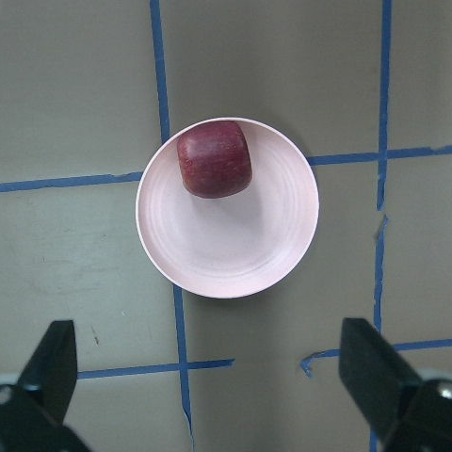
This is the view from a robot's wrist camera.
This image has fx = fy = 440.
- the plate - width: 19.5 centimeters
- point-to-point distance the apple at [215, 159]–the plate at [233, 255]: 13.9 centimeters
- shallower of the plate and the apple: the apple
